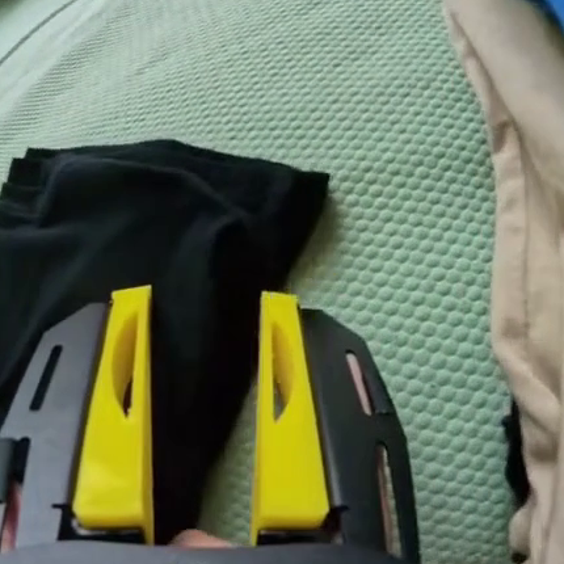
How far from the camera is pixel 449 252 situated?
0.167 m

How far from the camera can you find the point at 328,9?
0.766 ft

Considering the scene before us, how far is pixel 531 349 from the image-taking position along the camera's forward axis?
0.303 feet

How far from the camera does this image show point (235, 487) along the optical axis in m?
0.155

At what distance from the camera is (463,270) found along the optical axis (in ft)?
0.534

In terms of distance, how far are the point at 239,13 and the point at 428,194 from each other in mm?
222

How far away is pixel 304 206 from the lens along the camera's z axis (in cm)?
18.3

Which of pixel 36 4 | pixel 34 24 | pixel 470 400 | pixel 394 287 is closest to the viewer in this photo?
pixel 470 400

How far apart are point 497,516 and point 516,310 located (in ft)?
0.322

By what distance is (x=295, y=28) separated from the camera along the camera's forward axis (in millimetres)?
235

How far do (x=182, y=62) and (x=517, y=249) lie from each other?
271 mm

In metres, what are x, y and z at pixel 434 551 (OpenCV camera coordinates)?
(0.074, 0.116, 0.131)

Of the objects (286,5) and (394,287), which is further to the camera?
(286,5)

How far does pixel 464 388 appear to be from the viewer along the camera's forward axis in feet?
0.482

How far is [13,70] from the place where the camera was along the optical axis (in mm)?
389

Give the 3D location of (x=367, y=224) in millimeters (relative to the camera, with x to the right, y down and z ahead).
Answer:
(43, -28, 181)

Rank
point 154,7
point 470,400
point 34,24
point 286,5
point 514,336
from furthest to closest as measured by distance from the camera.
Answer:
point 34,24 > point 154,7 > point 286,5 > point 470,400 > point 514,336

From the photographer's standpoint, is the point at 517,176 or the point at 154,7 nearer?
the point at 517,176

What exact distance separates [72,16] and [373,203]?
1.708 feet

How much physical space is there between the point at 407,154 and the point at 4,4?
114.5cm

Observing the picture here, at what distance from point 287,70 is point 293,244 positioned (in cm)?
12.8

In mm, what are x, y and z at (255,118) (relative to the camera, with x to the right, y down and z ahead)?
(-14, -102, 218)

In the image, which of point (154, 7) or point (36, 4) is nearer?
point (154, 7)
